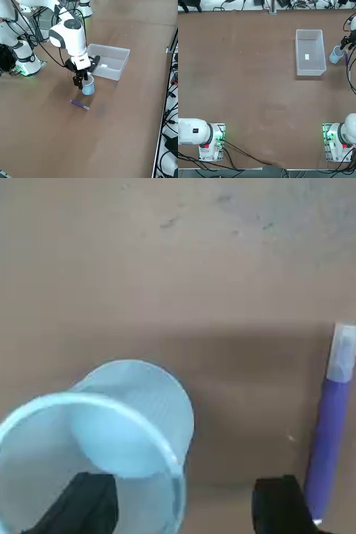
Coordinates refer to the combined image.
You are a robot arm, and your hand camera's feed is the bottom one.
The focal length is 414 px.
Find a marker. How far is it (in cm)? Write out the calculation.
Location: (330, 420)
Edges: (317, 421), (343, 425)
Size in the image = √((343 − 317)² + (425 − 421)²) = 26 px
Actual size ≈ 1.7 cm
Depth = focal length × actual size / size in the image = 414 × 1.7 / 26 = 27.1 cm
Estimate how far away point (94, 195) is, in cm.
24.7
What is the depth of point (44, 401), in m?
0.172
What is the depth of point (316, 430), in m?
0.266
